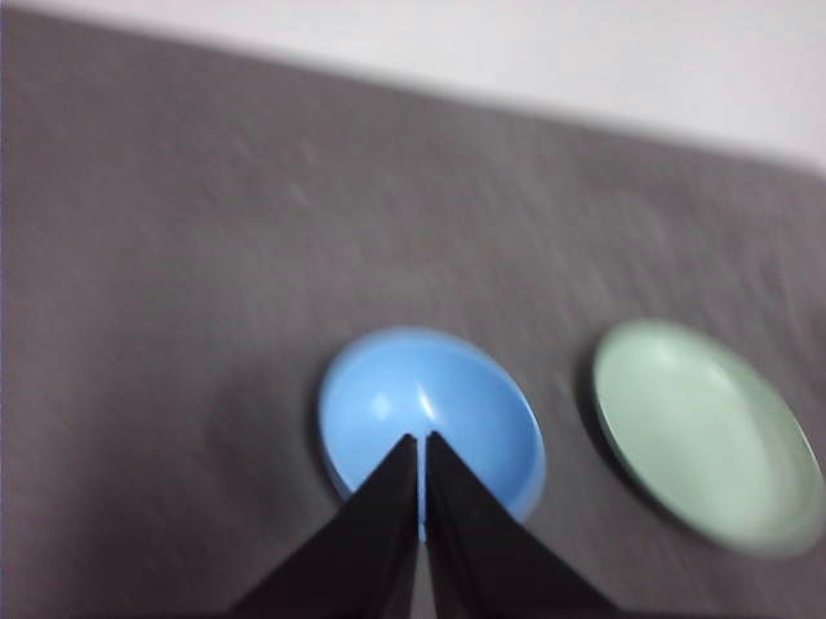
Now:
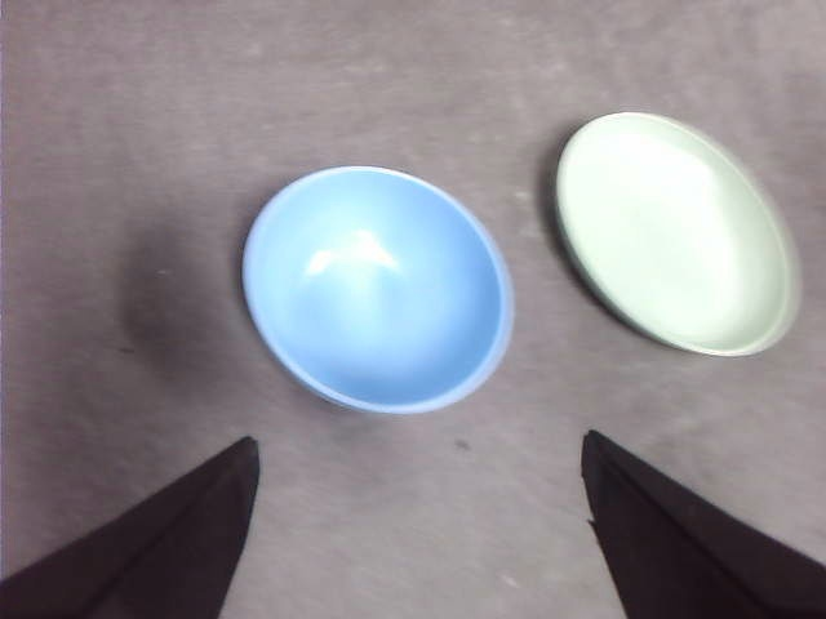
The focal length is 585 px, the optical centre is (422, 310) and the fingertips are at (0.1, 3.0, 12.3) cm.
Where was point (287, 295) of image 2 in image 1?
[353, 434]
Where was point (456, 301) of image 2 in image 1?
[496, 460]
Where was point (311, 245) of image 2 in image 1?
[377, 398]
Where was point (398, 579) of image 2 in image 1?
out of view
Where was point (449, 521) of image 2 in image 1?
out of view
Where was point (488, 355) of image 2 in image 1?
[520, 503]
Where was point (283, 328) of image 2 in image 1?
[345, 460]
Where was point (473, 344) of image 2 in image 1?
[507, 496]
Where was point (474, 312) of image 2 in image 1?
[509, 471]
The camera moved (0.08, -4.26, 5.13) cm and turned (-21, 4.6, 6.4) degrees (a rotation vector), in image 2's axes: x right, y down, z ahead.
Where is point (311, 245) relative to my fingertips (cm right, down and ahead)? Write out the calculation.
Same point in image 1: (377, 398)
Lens distortion: small
Corrected for the turn = (377, 398) rotated by (21, -4.6, -6.4) degrees = (326, 188)
Parallax in y = 188 - 245 = -57 px
Pixels from centre = 188 - 310 = -122 px
Depth = (focal length × move down - pixels from centre × move ahead) / parallax = (585 × (-4.26) - (-122) × 5.13) / (-57) = (-2492.1 - (-625.86)) / (-57) = -1866.24 / (-57) = 32.7 cm
Right of the camera = (x - centre x) × depth / focal length = (311 - 422) × 32.7 / 585 = -6.2 cm
Down from the camera = (y - centre y) × depth / focal length = (245 - 310) × 32.7 / 585 = -3.6 cm
Offset = (right, down, depth) - fingertips = (-6.2, -3.6, 32.7) - (0.1, 3.0, 12.3) = (-6.3, -6.6, 20.4) cm
Between the fingers? no
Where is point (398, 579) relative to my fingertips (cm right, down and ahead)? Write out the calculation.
Same point in image 1: out of view, so can't triangulate
Estimated depth ≈ 29.5 cm
Right of the camera = (x - centre x) × depth / focal length = (398 - 422) × 29.5 / 585 = -1.2 cm
Down from the camera = (y - centre y) × depth / focal length = (579 - 310) × 29.5 / 585 = 13.6 cm
Offset = (right, down, depth) - fingertips = (-1.2, 13.6, 29.5) - (0.1, 3.0, 12.3) = (-1.3, 10.6, 17.2) cm
Between the fingers? no
